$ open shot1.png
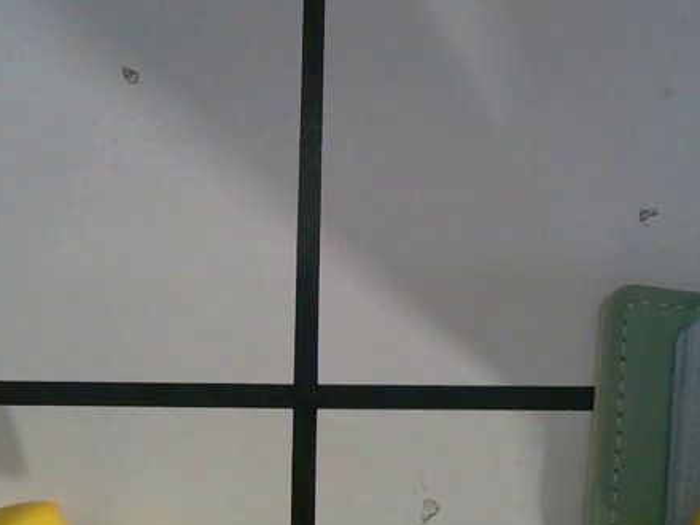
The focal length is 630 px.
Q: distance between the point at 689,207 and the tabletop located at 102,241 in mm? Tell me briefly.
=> Roughly 101 millimeters in a straight line.
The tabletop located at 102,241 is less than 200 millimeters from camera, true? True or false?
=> True
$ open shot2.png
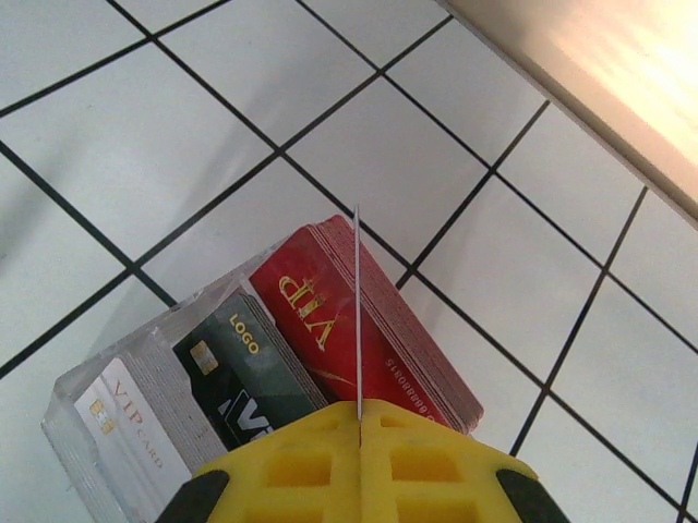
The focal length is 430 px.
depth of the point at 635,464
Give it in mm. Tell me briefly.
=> Estimated at 238 millimeters.
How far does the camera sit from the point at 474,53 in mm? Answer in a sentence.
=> The point at 474,53 sits about 324 millimeters away.
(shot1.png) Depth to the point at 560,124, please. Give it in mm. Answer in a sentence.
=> I'd estimate 111 millimeters.
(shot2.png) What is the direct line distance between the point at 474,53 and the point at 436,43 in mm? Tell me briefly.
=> Roughly 32 millimeters.
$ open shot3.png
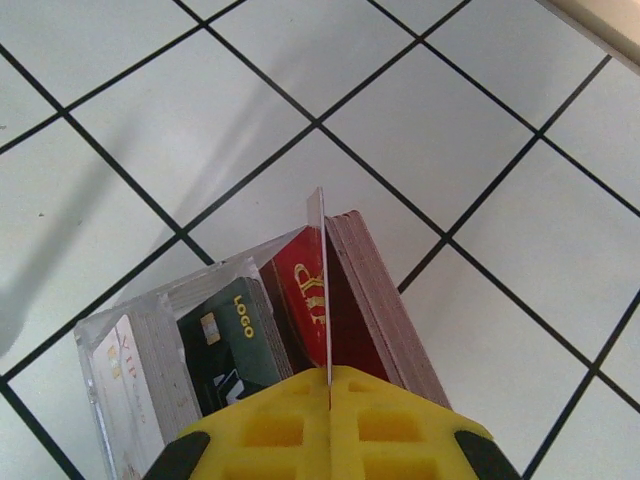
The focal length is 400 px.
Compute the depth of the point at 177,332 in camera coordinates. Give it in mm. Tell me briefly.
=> Depth: 137 millimeters.
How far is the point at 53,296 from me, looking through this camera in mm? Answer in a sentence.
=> I'd say 185 millimeters.
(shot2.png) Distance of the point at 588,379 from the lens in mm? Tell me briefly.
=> 249 millimeters from the camera.
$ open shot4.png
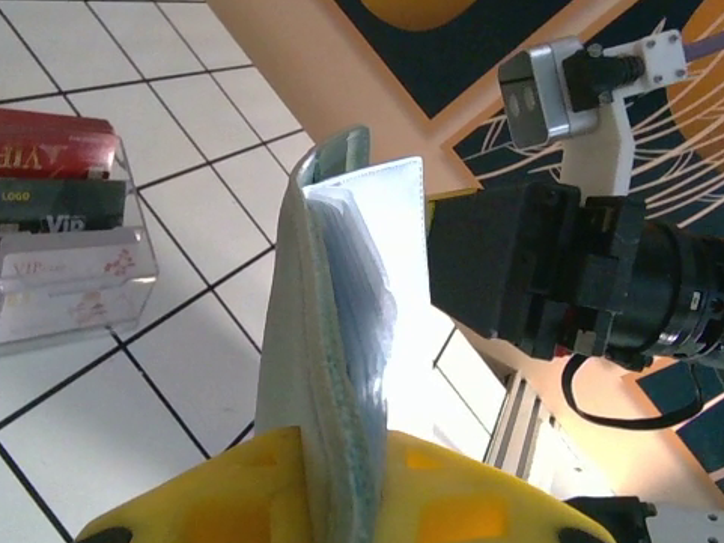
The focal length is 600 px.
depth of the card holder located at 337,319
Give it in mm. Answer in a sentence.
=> That's 83 millimeters.
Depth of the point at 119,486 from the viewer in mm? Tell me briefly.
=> 338 millimeters, roughly.
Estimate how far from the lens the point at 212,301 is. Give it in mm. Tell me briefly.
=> About 464 millimeters.
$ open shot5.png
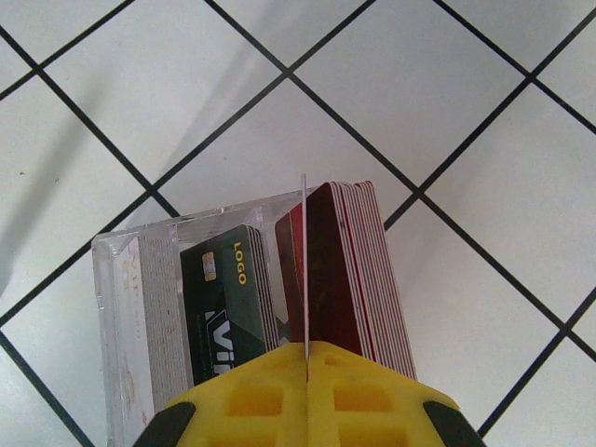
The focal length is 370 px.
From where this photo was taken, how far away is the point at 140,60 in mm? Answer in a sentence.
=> The point at 140,60 sits about 209 millimeters away.
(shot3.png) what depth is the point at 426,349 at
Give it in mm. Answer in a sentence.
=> It's roughly 196 millimeters from the lens.
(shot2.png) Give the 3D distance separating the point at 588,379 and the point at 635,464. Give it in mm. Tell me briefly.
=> Estimated: 50 millimeters.
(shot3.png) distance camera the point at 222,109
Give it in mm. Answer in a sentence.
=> The depth is 229 millimeters.
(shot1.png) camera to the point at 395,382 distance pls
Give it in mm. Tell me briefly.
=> About 103 millimeters.
